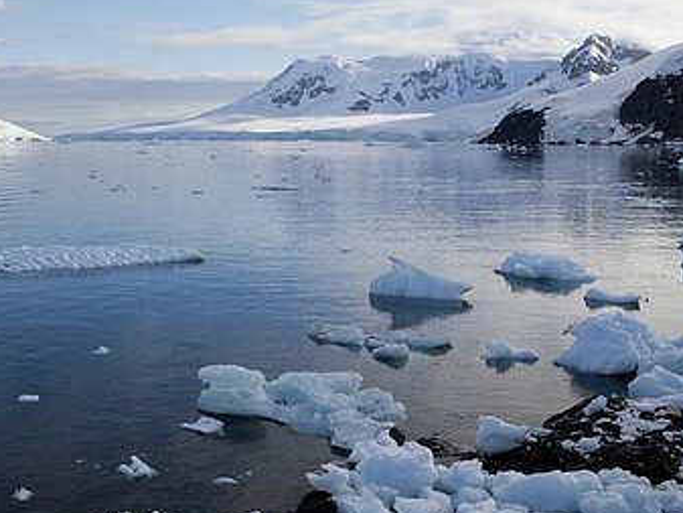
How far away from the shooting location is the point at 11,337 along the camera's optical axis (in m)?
21.6

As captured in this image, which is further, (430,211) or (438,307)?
(430,211)

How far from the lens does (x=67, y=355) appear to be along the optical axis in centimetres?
2021

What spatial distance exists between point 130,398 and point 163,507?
4.93m

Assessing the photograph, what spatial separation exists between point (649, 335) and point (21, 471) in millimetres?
14122

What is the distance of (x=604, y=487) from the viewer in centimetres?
1269

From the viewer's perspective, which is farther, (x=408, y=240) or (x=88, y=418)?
(x=408, y=240)

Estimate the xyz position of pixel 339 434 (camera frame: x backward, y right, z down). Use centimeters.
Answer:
(-1562, -4, 306)

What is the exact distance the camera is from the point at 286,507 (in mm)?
13037

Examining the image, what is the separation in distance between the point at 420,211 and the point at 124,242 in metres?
20.4

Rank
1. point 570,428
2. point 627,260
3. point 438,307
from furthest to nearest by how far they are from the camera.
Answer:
point 627,260, point 438,307, point 570,428

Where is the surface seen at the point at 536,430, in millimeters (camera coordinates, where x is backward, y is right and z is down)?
(-15541, 3288, 2954)

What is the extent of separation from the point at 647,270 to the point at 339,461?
848 inches

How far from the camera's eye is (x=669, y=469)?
1337 cm

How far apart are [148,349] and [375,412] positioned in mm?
6635

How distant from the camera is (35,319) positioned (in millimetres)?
23548

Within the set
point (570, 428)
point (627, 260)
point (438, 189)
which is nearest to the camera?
point (570, 428)

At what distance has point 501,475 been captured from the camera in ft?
43.3

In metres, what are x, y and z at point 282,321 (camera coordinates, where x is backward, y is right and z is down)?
(-24.10, -1.56, 1.72)

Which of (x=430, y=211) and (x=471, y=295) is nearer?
(x=471, y=295)

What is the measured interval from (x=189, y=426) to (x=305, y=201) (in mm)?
43170

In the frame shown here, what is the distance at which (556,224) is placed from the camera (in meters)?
47.5

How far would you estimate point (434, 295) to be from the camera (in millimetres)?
26805
